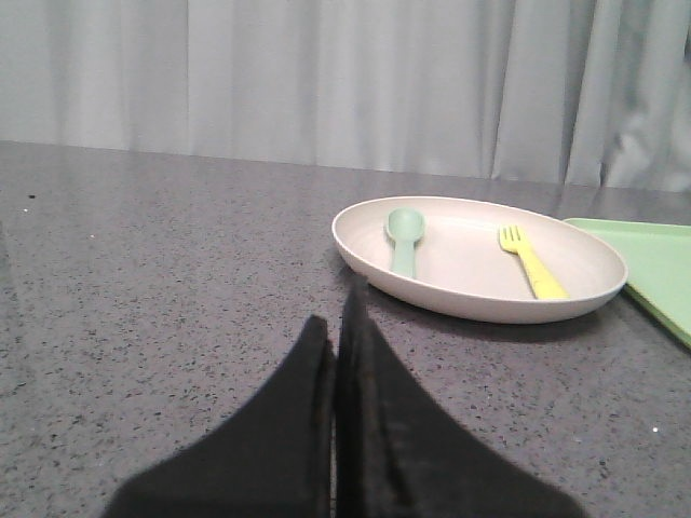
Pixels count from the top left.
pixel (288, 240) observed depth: 47.1 centimeters
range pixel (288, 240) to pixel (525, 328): 21.5 centimeters
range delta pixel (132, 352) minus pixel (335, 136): -46.4 centimeters
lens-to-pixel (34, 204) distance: 50.9 centimeters
